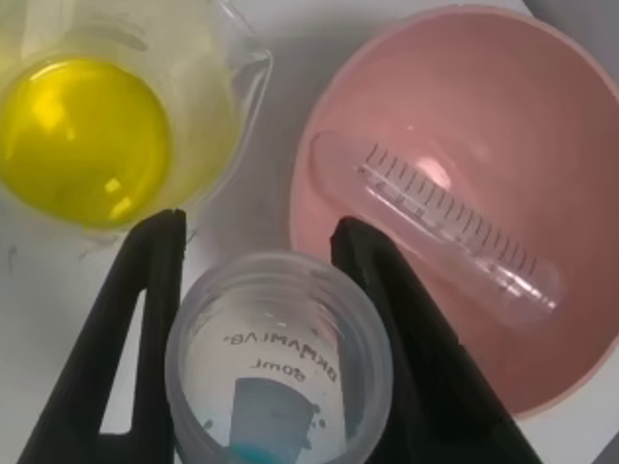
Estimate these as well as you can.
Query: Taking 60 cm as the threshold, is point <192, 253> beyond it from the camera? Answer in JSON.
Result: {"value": false}
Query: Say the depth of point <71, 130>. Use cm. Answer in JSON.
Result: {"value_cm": 24.9}
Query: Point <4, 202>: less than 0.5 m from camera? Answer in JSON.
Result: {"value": true}
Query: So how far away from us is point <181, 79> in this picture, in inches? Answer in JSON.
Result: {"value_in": 10.2}
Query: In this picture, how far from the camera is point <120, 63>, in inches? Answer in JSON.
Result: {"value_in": 10.1}
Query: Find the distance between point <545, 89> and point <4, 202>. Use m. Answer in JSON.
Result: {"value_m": 0.219}
